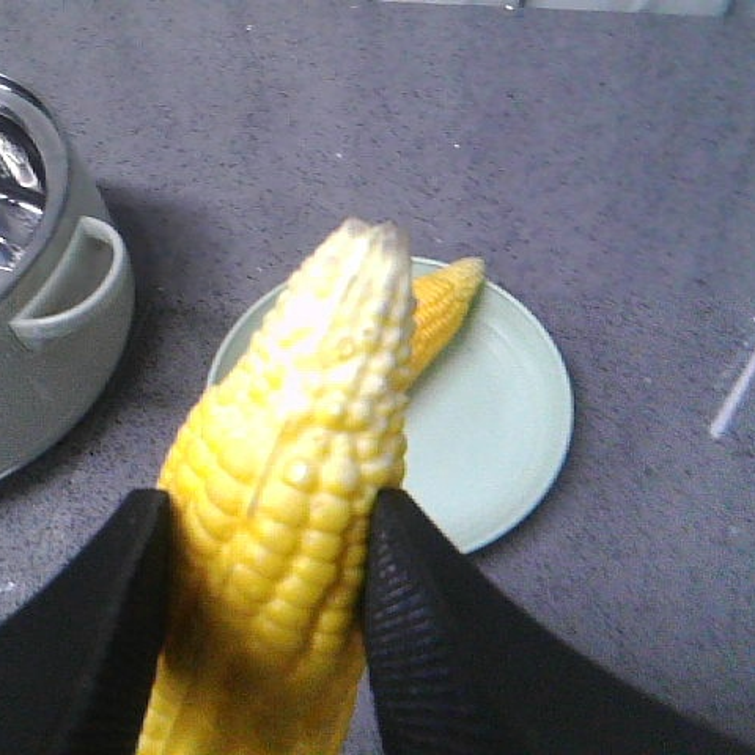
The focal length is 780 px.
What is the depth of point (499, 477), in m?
0.415
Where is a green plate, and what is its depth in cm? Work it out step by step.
Pixel: (489, 409)
Edges: (420, 376), (557, 472)
Span in pixels = √((557 - 420)² + (472 - 376)²) = 167 px
True span ≈ 8.9 cm
Depth = focal length · true span / span in pixels = 780 · 8.9 / 167 = 41.6 cm
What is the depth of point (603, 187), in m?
0.527
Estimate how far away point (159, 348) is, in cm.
50.1
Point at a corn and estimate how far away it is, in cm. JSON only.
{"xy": [280, 460], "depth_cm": 11.6}
